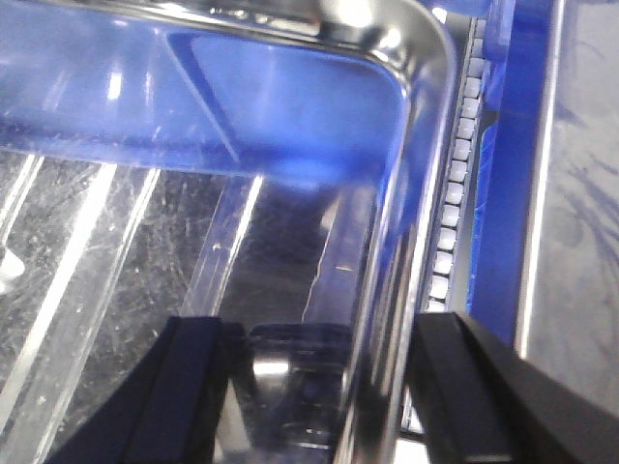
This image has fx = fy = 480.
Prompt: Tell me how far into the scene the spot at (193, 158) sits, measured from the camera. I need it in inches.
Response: 9.4 in

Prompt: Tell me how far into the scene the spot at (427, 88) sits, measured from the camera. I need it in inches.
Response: 5.5 in

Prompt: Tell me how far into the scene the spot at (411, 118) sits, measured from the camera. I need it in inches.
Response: 5.7 in

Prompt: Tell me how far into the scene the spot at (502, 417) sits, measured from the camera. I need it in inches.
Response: 3.2 in

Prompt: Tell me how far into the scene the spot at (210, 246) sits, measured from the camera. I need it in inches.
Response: 9.0 in

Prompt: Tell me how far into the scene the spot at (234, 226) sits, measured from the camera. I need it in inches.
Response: 9.0 in

